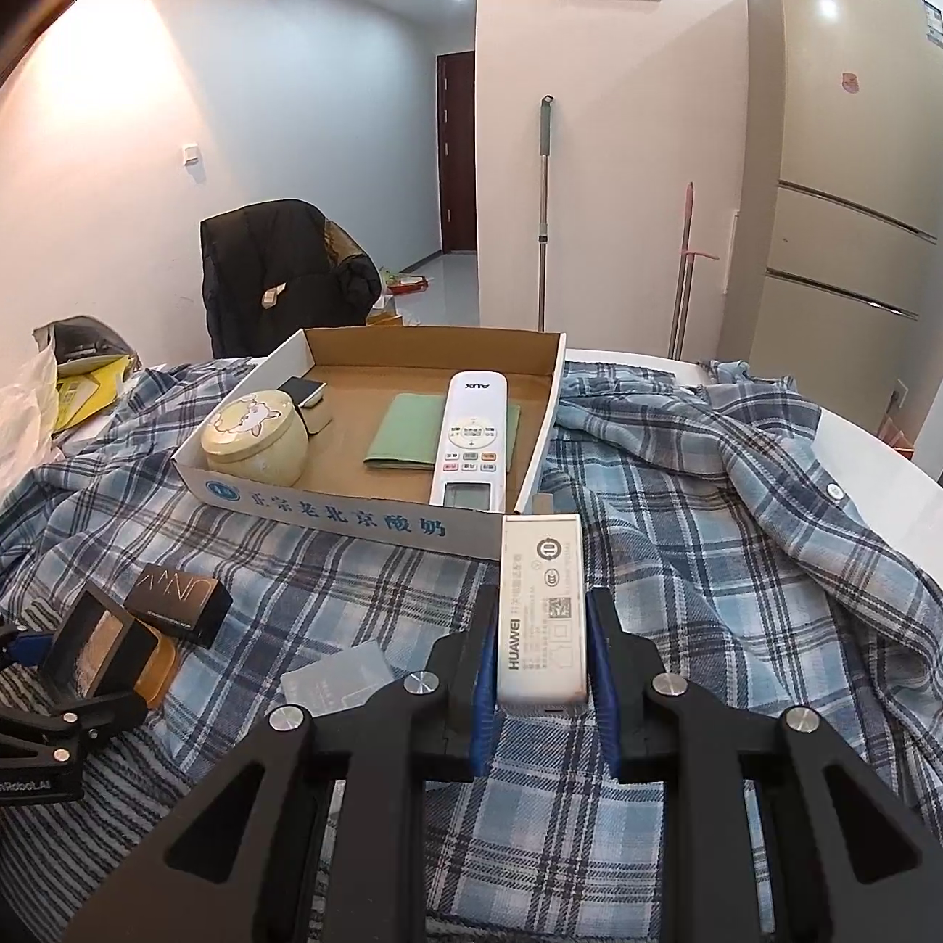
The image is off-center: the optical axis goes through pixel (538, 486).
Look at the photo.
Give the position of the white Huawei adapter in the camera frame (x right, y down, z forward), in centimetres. [0.1, 2.7, 10.1]
